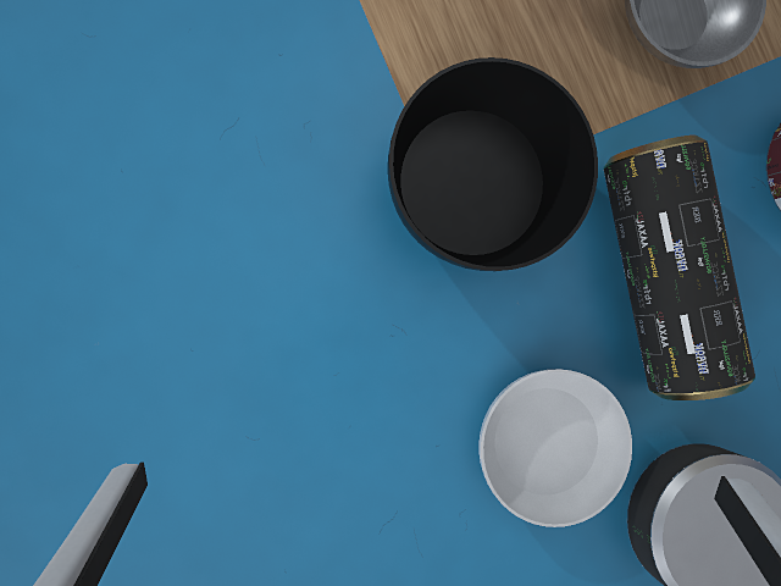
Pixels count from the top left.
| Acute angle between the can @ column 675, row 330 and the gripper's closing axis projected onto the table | 77 deg |
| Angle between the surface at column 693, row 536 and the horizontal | 0 deg |
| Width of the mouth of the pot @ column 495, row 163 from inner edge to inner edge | 4 inches |
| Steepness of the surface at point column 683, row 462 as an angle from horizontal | 89 deg |
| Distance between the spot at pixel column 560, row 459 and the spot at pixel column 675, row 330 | 4 inches |
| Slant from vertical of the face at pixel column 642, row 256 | 24 deg |
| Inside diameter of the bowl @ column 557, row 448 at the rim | 3 inches |
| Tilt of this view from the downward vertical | 6 deg |
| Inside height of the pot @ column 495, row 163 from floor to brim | 2 inches |
